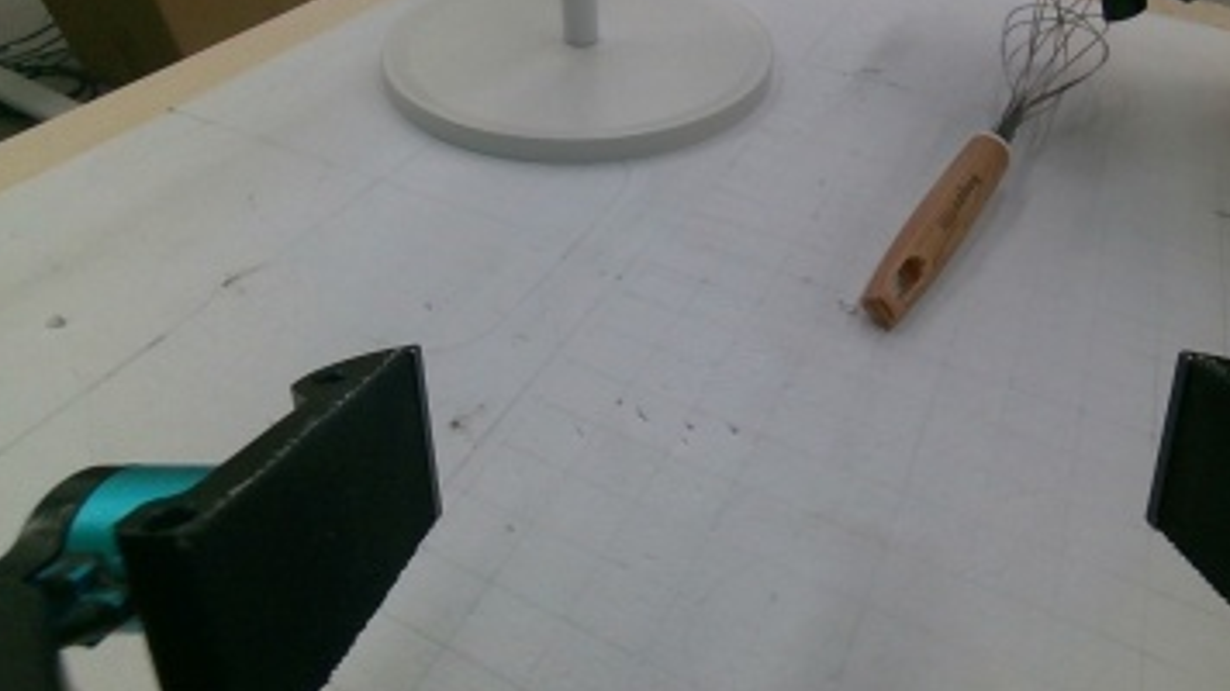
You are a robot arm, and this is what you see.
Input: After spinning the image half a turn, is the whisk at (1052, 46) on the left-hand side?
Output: Yes
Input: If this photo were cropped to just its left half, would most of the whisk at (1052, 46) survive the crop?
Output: No
